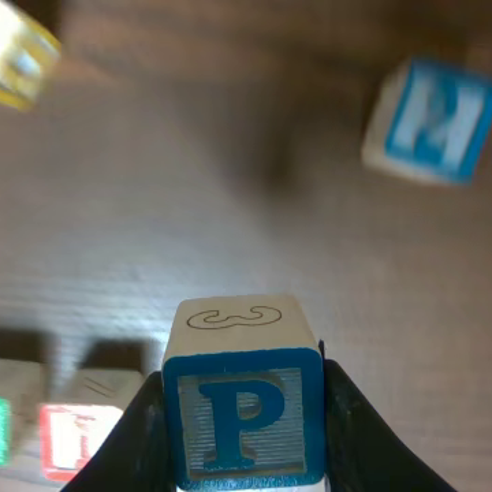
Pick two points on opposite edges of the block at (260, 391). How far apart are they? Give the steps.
Physical size ≈ 2.9 cm
Edges: (165, 397), (322, 388)
Size in the image = √((322 − 165)² + (397 − 388)²) = 157 px
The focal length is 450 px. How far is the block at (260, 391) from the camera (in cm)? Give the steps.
Depth = focal length × physical size / size in the image = 450 × 2.9 / 157 = 8.3 cm
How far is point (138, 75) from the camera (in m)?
0.168
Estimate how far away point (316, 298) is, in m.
0.179
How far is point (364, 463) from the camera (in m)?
0.062
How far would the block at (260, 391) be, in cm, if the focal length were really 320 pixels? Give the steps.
Depth = focal length × physical size / size in the image = 320 × 2.9 / 157 = 5.9 cm
